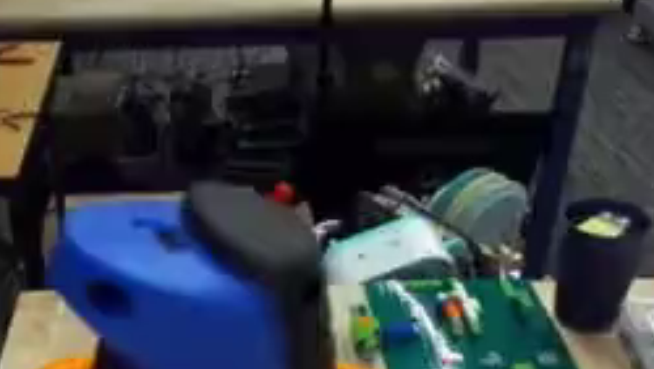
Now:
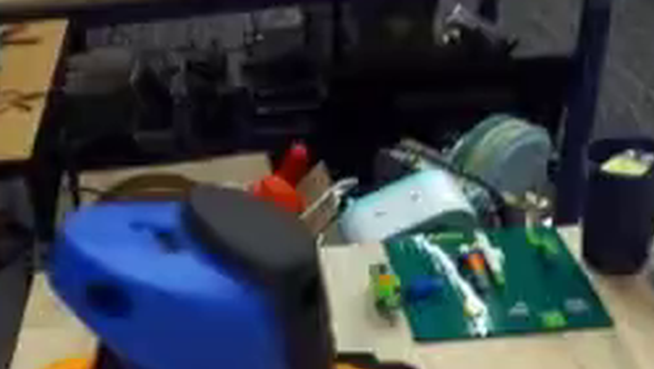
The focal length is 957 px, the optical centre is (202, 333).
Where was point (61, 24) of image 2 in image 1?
[54, 46]
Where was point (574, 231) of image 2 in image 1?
[547, 287]
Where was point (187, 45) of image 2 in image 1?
[173, 75]
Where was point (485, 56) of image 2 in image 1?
[464, 108]
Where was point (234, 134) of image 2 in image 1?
[215, 167]
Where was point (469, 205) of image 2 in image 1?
[447, 254]
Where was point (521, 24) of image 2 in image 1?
[500, 79]
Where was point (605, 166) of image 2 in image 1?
[581, 226]
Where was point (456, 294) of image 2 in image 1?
[432, 340]
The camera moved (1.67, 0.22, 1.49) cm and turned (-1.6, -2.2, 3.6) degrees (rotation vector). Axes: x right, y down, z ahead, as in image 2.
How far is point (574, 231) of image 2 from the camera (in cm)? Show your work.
In image 1: (547, 287)
Lens distortion: small
Without the rotation = (547, 287) rotated by (1.6, 2.2, -3.6) degrees = (585, 236)
Disparity in x = 585 - 574 = 11 px
Pixels from centre = 585 - 202 = 383 px
Depth = (focal length × move right - pixels from centre × move ahead) / disparity = (957 × 1.67 - 383 × 1.49) / 11 = (1598.19 - 570.67) / 11 = 1027.52 / 11 = 93.4 cm
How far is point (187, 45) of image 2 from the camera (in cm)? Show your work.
In image 1: (173, 75)
Lens distortion: small
Without the rotation = (173, 75) rotated by (1.6, 2.2, -3.6) degrees = (193, 48)
Disparity in x = 193 - 187 = 6 px, too small to triangulate
Depth ≈ 296.8 cm
